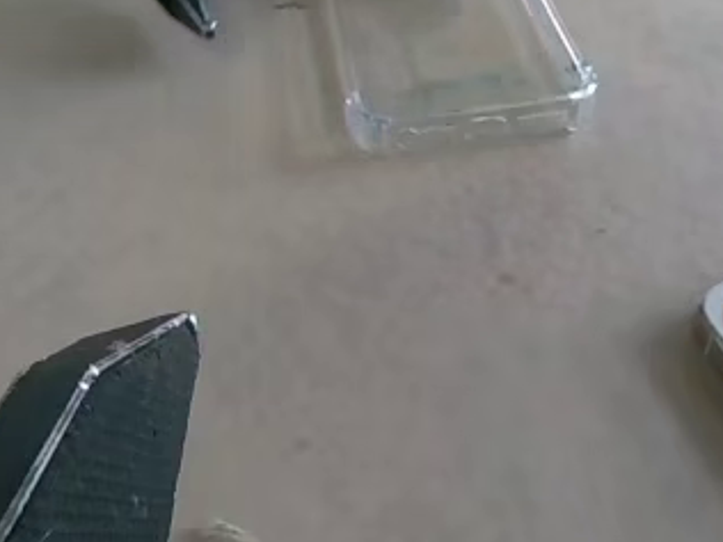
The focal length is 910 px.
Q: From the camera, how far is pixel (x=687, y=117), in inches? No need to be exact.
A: 9
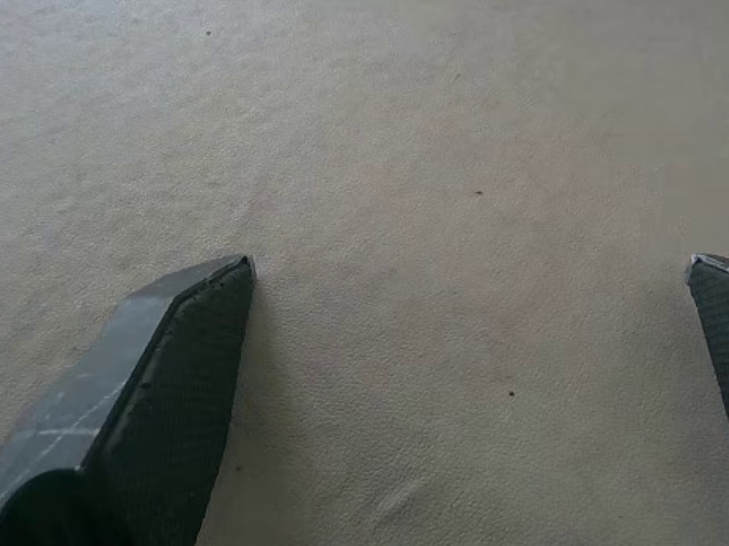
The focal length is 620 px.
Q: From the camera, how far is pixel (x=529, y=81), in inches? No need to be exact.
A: 5
